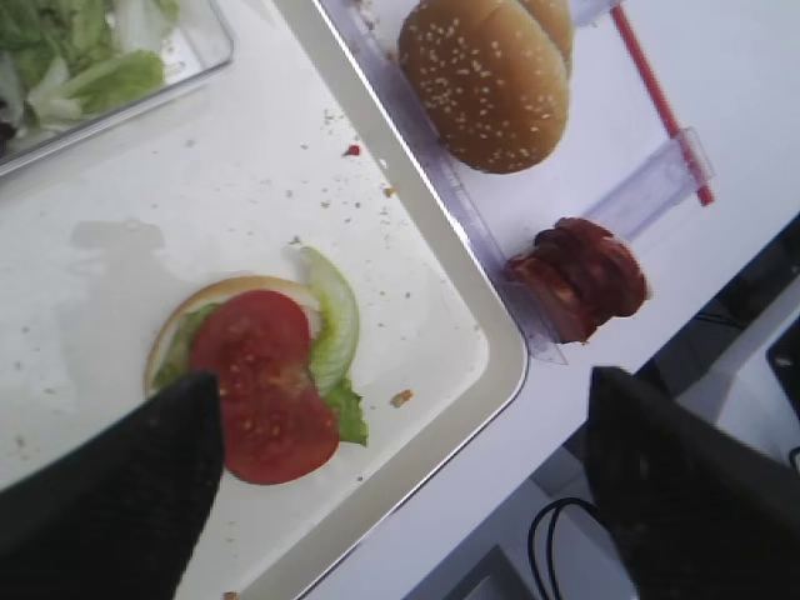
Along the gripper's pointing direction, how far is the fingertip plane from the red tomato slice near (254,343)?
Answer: about 13.8 cm
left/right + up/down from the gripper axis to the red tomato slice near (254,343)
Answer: left by 6.4 cm, then down by 5.8 cm
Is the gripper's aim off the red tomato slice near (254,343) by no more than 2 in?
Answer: no
